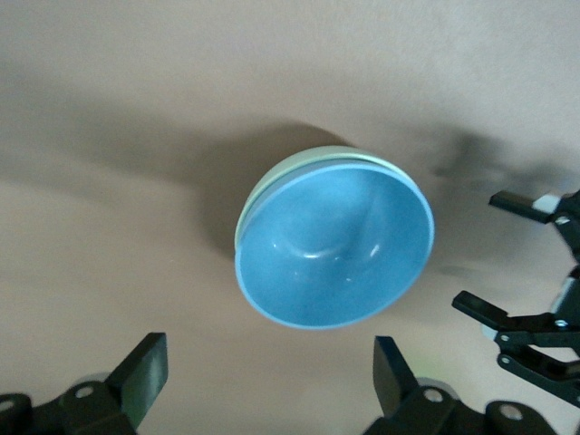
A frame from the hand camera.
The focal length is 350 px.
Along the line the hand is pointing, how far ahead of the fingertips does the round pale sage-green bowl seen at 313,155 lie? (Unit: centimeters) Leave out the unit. 6.8
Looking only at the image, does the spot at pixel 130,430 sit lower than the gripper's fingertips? yep
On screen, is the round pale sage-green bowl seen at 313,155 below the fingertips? nope
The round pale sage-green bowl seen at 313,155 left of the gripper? nope
